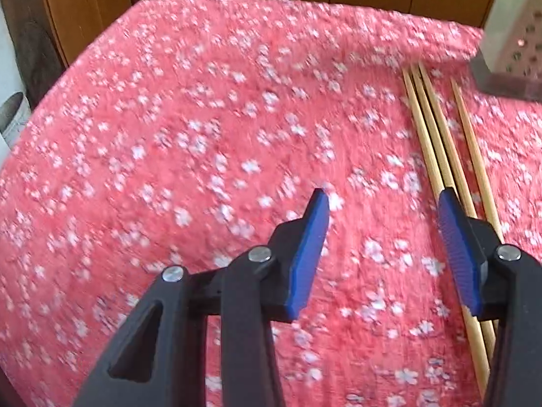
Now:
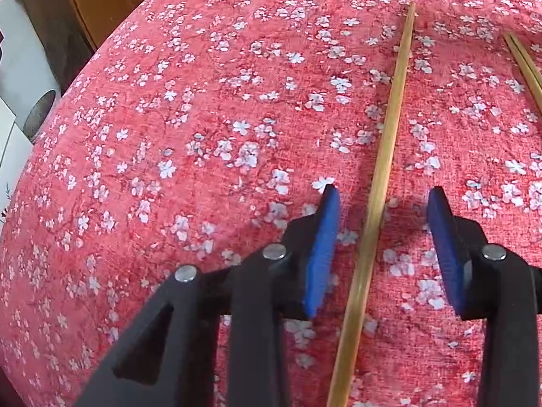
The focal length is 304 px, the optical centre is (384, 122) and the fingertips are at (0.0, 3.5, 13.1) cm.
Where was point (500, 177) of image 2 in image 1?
[380, 167]
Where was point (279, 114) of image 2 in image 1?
[223, 117]
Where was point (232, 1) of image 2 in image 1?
[195, 27]
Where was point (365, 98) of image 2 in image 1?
[286, 108]
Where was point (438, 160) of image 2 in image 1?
[333, 152]
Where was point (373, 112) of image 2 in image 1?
[290, 118]
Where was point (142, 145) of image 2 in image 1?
[119, 134]
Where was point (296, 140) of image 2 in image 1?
[233, 134]
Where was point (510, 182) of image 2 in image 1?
[388, 171]
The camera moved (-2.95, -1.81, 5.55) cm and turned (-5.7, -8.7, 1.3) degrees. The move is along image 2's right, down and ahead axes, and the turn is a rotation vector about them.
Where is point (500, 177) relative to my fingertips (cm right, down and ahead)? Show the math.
Match in image 1: (380, 167)
Lens distortion: too large to triangulate
Depth by eye ≈ 14.1 cm
Right of the camera ≈ 5.7 cm
Down from the camera ≈ 2.7 cm
From the fingertips = (right, down, depth) - fingertips = (5.7, 2.7, 14.1) - (0.0, 3.5, 13.1) = (5.7, -0.8, 1.0) cm
Between the fingers? no
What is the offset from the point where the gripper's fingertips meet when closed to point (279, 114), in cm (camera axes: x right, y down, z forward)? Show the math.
Match in image 1: (223, 117)
Lens distortion: large, but it mostly cancels out here
Corrected for the turn = (223, 117) rotated by (5.7, 8.7, -1.3) degrees = (277, 91)
Shift in y = 91 - 114 = -23 px
Pixels from centre = 91 - 122 = -31 px
Depth = (focal length * move down - pixels from centre * move ahead) / shift = (304 * (-1.81) - (-31) * 5.55) / (-23) = (-550.24 - (-172.05)) / (-23) = -378.19 / (-23) = 16.4 cm
Right of the camera ≈ -6.0 cm
Down from the camera ≈ -0.5 cm
From the fingertips = (right, down, depth) - fingertips = (-6.0, -0.5, 16.4) - (0.0, 3.5, 13.1) = (-6.0, -4.0, 3.3) cm
Between the fingers? no
